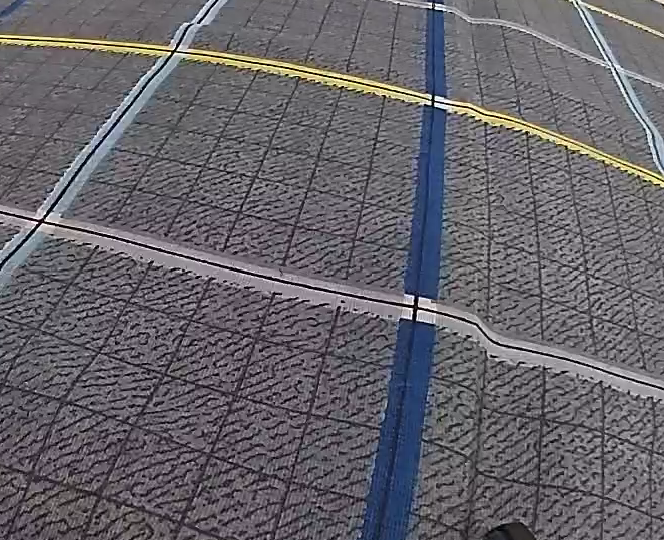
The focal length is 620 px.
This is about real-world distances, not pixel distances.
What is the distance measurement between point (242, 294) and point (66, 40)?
0.168m

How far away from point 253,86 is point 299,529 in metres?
0.164

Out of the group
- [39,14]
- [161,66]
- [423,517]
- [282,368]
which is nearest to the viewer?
[423,517]

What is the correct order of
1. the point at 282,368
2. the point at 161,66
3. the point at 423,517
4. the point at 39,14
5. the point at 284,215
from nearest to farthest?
1. the point at 423,517
2. the point at 282,368
3. the point at 284,215
4. the point at 161,66
5. the point at 39,14

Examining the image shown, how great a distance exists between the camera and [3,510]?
10.2cm

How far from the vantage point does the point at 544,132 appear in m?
0.231

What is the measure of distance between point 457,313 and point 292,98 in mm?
107

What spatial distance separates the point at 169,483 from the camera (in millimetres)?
113

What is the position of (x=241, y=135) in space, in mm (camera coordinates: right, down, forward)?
(-28, -45, 199)

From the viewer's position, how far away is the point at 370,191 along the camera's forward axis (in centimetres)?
18.6

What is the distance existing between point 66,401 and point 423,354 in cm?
8.3

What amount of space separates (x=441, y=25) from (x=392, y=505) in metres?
0.247

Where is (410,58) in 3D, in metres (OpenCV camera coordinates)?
(0.036, -0.092, 0.257)

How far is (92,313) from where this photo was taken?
0.140 meters

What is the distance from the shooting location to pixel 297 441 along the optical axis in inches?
4.89

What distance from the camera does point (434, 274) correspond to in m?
0.165

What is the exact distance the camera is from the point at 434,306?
0.514 ft

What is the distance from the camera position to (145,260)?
0.505 ft

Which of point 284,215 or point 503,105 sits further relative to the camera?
point 503,105

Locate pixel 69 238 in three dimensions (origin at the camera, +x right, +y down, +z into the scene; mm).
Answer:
(-70, -10, 156)

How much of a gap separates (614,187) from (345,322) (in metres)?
0.131

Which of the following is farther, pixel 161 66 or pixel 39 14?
pixel 39 14

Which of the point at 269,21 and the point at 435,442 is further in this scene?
the point at 269,21
